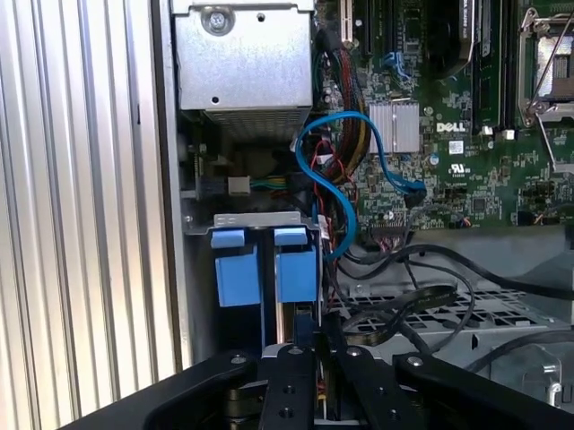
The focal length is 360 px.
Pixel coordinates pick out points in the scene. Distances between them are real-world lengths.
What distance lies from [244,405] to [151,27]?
1.087 feet

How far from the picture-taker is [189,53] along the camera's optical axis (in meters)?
0.161

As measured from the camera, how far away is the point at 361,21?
0.299 meters

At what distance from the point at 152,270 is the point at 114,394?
0.128 metres

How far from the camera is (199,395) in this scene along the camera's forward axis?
8.8cm

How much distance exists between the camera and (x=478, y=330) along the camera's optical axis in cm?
25.4

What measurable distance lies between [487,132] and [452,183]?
5.1 centimetres

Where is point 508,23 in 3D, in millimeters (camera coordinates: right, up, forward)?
(192, 170, 304)

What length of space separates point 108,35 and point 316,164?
22.3 cm

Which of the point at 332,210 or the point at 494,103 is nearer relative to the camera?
the point at 332,210

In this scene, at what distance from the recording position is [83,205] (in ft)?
1.062

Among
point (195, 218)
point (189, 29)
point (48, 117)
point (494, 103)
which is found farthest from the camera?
point (48, 117)

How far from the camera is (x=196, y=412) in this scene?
8.9 cm

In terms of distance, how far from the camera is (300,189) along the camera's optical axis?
26.5cm

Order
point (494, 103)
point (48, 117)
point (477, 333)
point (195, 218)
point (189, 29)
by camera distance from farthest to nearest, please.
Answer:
1. point (48, 117)
2. point (494, 103)
3. point (477, 333)
4. point (195, 218)
5. point (189, 29)

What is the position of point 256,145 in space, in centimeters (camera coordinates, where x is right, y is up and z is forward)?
(-2.6, 6.3, 30.3)

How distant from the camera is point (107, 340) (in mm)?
336

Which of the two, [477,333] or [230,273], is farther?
[477,333]

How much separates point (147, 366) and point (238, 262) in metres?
0.227

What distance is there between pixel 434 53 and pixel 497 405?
0.921 ft

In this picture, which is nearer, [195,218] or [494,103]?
[195,218]

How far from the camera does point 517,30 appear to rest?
30.7 cm

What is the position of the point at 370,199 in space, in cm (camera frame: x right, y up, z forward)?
(7.6, 1.8, 31.9)
